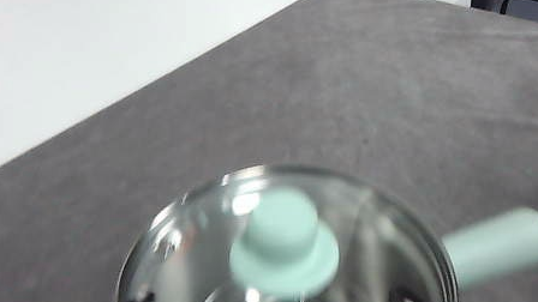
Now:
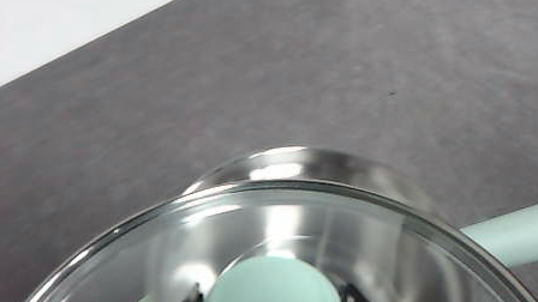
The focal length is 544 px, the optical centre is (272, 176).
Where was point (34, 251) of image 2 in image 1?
out of view
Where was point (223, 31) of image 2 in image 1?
[200, 104]
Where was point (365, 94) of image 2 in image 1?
[339, 145]
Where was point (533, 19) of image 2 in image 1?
[494, 64]
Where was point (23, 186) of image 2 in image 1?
[6, 263]
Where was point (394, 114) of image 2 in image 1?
[369, 160]
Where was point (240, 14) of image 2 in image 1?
[216, 88]
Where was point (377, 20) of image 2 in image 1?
[346, 80]
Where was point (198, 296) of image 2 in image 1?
on the gripper
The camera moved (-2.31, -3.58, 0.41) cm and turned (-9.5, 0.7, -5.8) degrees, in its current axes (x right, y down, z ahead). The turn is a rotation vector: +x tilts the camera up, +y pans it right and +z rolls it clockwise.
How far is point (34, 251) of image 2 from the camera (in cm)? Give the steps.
In image 1: out of view, so can't triangulate
Estimated depth ≈ 42.3 cm
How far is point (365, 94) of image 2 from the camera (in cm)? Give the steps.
In image 1: (339, 145)
Lens distortion: small
With the camera's turn undone = (339, 145) rotated by (9.5, -0.7, 5.8) degrees = (341, 60)
Disparity in y = 60 − 94 = -34 px
Pixels from centre = 60 − 176 = -116 px
Depth = (focal length × move down − pixels from centre × move ahead) ÷ disparity = (544 × (-3.58) − (-116) × 0.41) ÷ (-34) = (-1947.52 − (-47.56)) ÷ (-34) = -1899.96 ÷ (-34) = 55.9 cm
